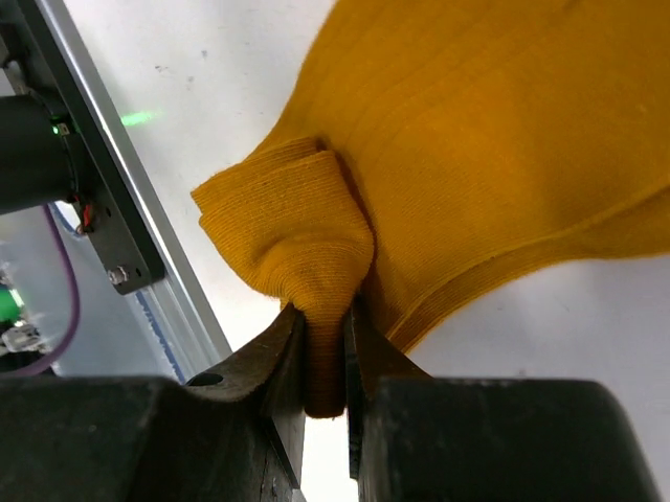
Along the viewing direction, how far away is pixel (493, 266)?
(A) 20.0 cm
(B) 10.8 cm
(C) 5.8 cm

(B)

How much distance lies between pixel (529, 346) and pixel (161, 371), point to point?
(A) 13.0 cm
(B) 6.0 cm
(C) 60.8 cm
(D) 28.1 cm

(D)

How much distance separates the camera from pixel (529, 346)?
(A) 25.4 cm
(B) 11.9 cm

(B)

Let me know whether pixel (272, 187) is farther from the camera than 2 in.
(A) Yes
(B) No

(A)

